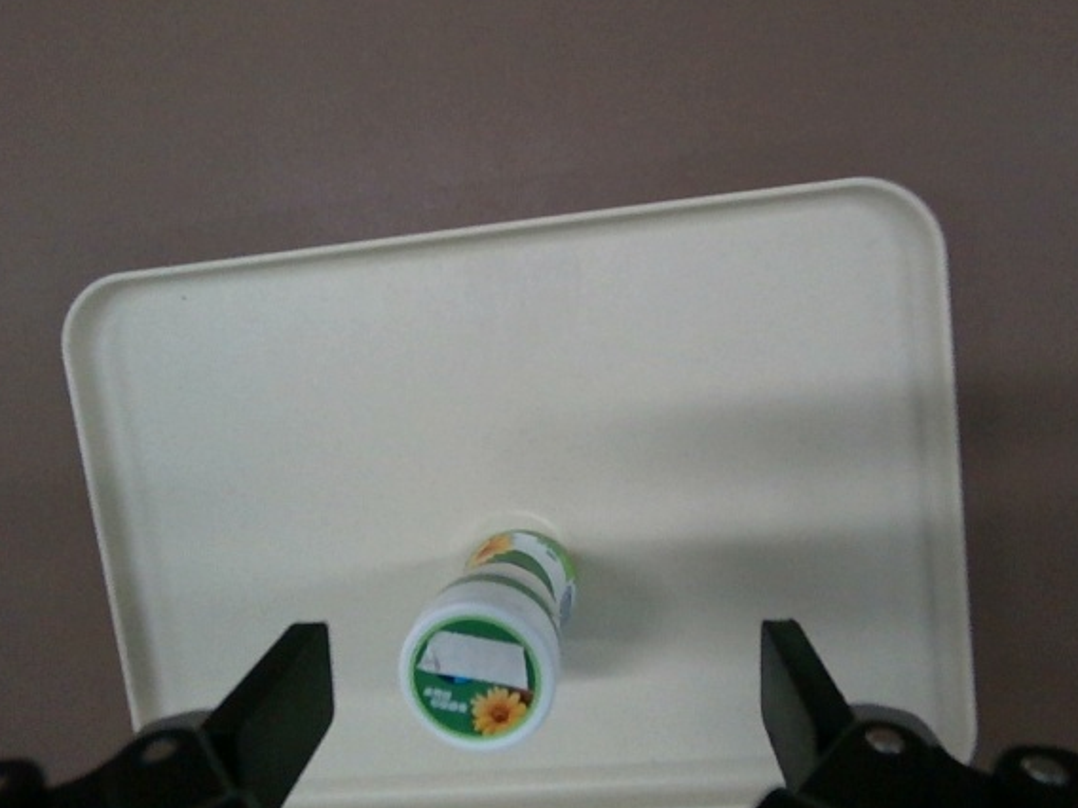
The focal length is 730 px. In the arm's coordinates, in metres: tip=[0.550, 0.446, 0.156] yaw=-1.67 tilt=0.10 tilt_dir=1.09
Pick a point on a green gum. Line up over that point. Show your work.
Green gum: at (484, 649)
Going straight down, the gripper lands at: (610, 461)
Error right in the picture ≈ -0.037 m
Error up in the picture ≈ -0.047 m
Picture right, in the arm's axes = (cos(yaw), sin(yaw)) = (cos(-1.67), sin(-1.67)) = (-0.099, -0.995)
Picture up, in the arm's axes = (-sin(yaw), cos(yaw)) = (0.995, -0.099)
Move = error right · picture right + error up · picture up = -0.037 · (-0.099, -0.995) + (-0.047) · (0.995, -0.099) = (-0.043, 0.041) m
Goal = tip + move = (0.550, 0.446) + (-0.043, 0.041) = (0.507, 0.487) m
Length of the move = √((-0.043)² + 0.041²) = 0.059 m
Already lined up (within 0.02 m)? 0.059 ≥ 0.02, so no
